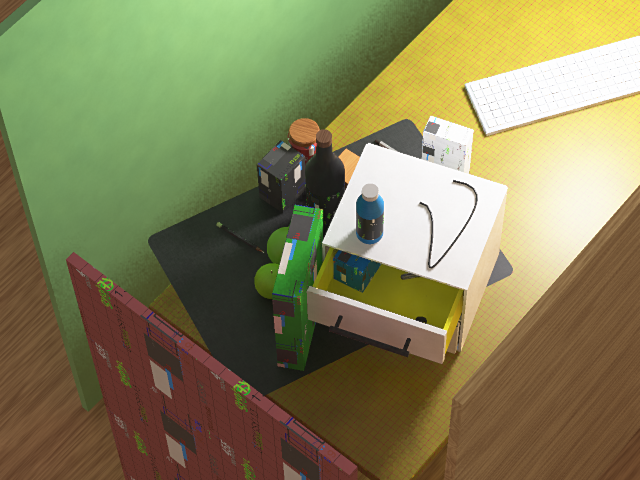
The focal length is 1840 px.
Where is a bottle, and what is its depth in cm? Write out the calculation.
Location: (369, 215)
Edge pixels: (356, 213), (383, 213)
Size in the image = 383 - 356 = 27 px
Real size: about 4.8 cm
Depth = focal length * real size / size in the image = 1840 * 4.8 / 27 = 327.1 cm
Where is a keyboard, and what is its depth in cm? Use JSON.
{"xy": [557, 86], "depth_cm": 380.2}
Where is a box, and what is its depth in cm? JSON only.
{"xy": [281, 176], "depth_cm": 357.3}
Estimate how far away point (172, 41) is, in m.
3.695
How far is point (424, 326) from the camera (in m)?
3.272
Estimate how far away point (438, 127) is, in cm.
358.1
